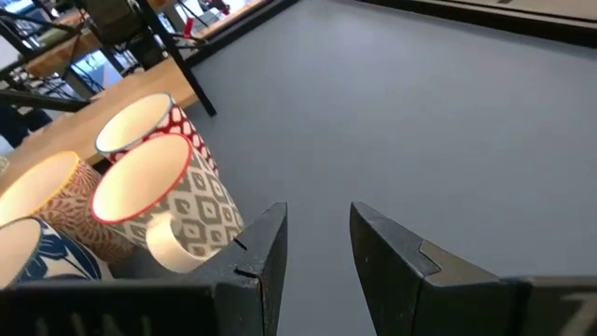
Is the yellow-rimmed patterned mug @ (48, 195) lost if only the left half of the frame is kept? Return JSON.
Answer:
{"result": "no"}
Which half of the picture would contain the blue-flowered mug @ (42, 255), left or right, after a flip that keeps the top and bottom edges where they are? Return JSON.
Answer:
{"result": "right"}
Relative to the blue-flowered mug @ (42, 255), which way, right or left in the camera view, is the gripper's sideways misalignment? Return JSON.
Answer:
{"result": "right"}
